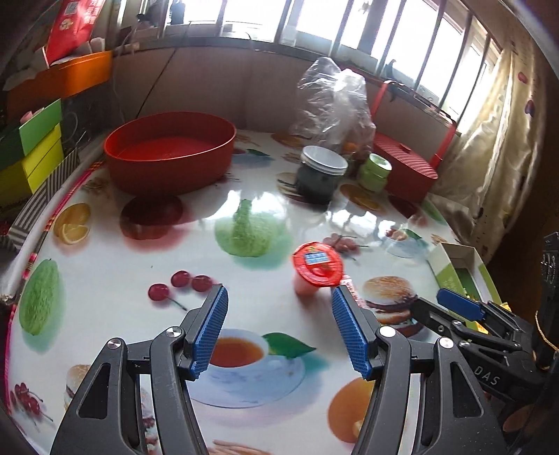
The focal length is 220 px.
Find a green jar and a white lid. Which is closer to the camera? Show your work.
Green jar: pixel (375, 169), depth ~ 34.6 cm
White lid: pixel (319, 158), depth ~ 28.6 cm
Depths: 28.6 < 34.6
Closer to the camera: white lid
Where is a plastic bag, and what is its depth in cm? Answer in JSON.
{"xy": [332, 108], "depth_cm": 31.6}
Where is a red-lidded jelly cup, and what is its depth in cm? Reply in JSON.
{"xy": [319, 267], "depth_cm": 17.8}
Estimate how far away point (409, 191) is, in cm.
39.3
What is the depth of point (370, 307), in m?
0.206
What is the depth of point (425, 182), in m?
0.377
